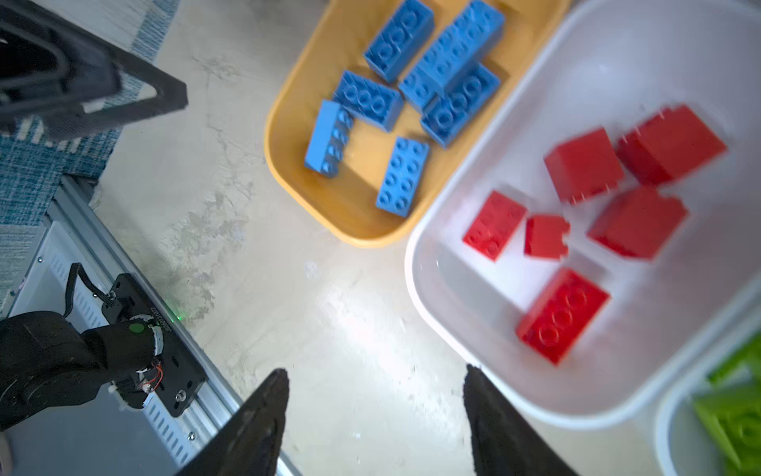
1. If the gripper must move away from the small red studded plastic brick near (500, 215), should it shift left or right in this view?
Left
2. If the small red studded plastic brick near (500, 215) were nudged toward the picture's centre line, which way would it travel, right or left?
Left
